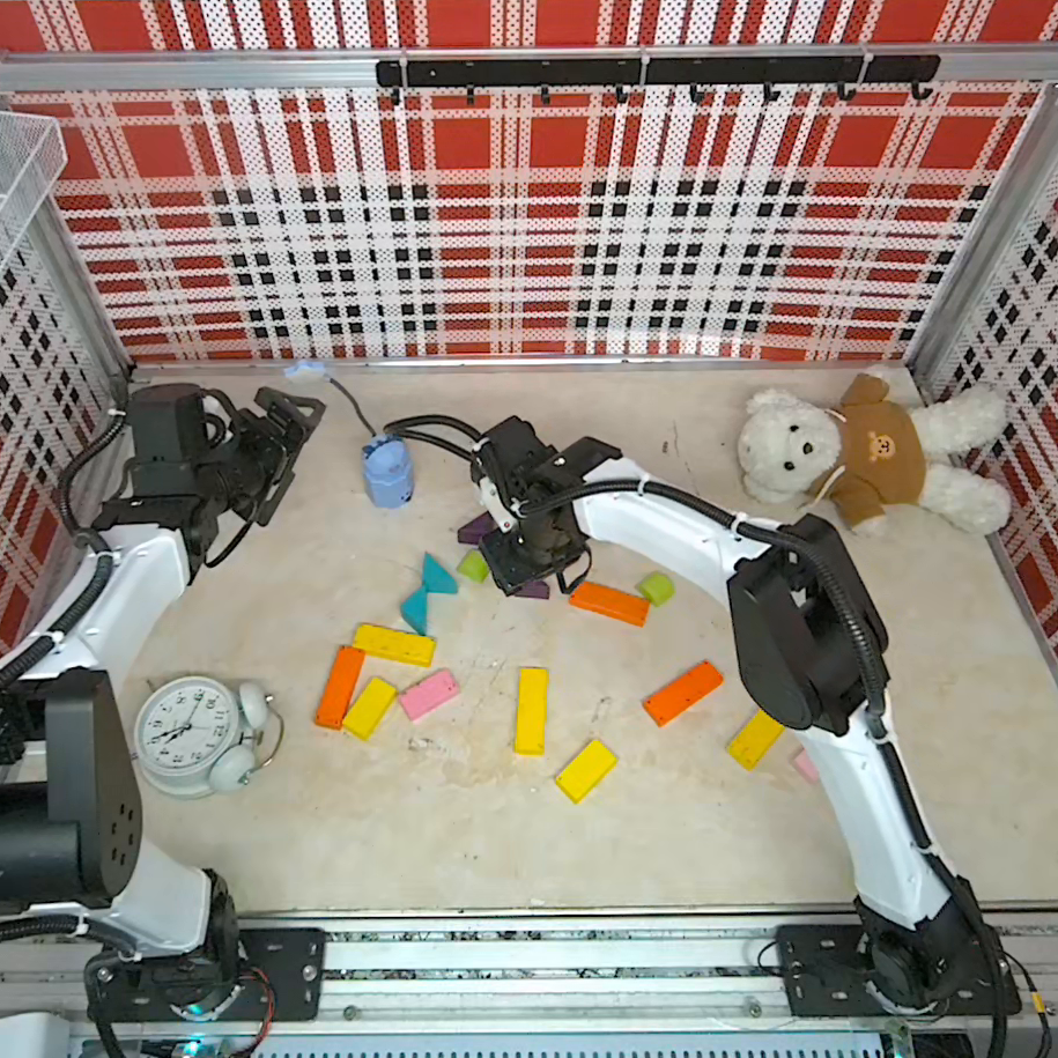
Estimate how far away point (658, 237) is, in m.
1.129
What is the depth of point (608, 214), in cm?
110.2
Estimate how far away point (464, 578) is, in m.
1.012
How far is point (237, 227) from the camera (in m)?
1.101
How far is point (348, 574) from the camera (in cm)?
102.1
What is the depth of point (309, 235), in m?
1.118
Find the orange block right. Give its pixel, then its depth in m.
(671, 700), 0.908 m
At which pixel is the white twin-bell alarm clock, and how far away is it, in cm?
(202, 739), 84.7 cm
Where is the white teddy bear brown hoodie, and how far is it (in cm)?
(794, 451), 103.0 cm
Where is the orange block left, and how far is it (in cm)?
(346, 670), 93.5 cm
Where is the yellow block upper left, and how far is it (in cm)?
(409, 649), 94.2 cm
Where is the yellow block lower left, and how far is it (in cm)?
(376, 698), 90.9 cm
